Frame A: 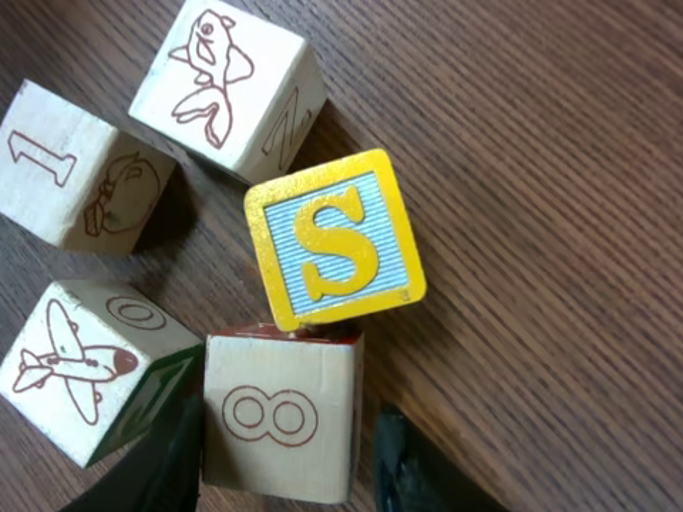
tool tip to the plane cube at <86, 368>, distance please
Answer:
The gap is 45 mm.
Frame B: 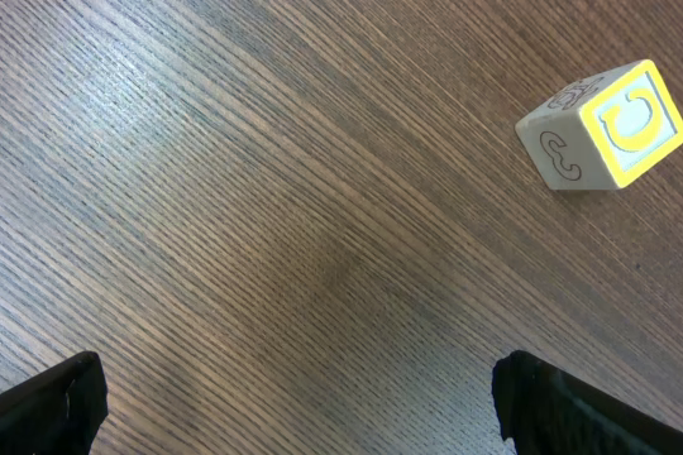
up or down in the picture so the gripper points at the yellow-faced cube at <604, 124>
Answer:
Needs to go up.
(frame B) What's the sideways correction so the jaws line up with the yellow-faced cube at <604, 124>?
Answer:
Probably 91 mm right.
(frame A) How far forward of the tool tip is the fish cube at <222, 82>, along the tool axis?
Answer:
About 30 mm along the axis.
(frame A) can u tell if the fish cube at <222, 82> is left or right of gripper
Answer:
The fish cube at <222, 82>? left.
